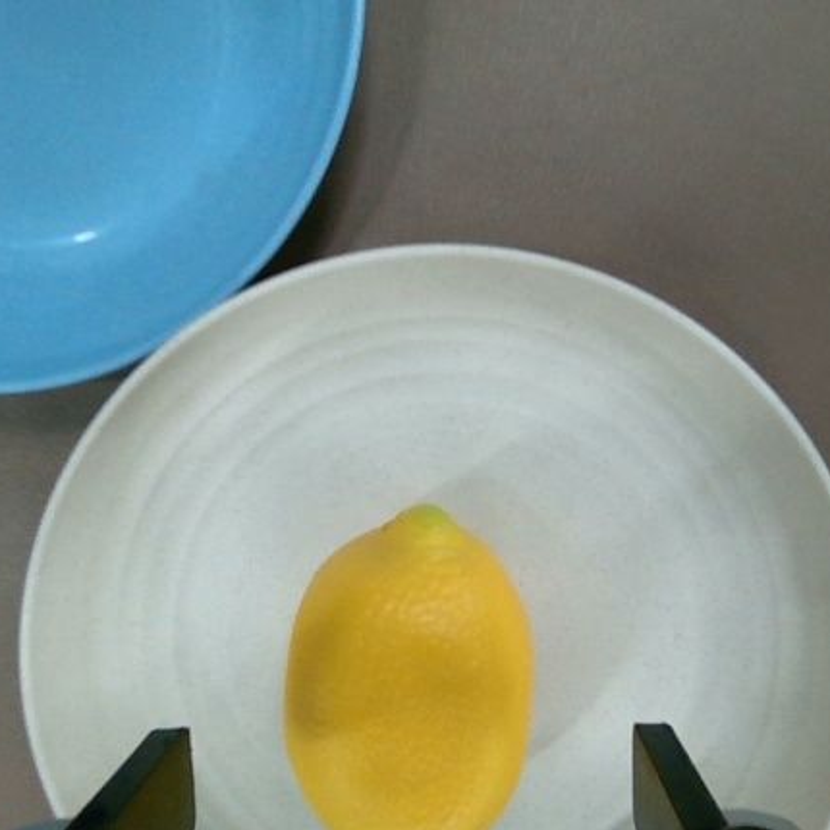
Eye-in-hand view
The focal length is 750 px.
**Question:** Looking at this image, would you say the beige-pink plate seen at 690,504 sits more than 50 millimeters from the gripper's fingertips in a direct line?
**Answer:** yes

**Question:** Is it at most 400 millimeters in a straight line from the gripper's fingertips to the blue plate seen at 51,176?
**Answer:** yes

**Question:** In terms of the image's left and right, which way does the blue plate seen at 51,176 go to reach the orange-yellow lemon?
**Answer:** right

